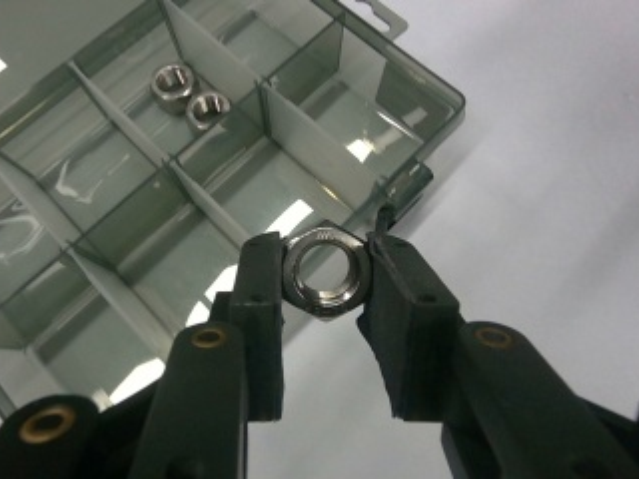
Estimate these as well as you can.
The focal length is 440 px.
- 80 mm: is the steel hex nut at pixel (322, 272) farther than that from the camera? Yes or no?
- Yes
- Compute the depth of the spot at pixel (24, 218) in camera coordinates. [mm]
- 191 mm
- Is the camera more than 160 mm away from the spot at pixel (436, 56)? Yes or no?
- Yes
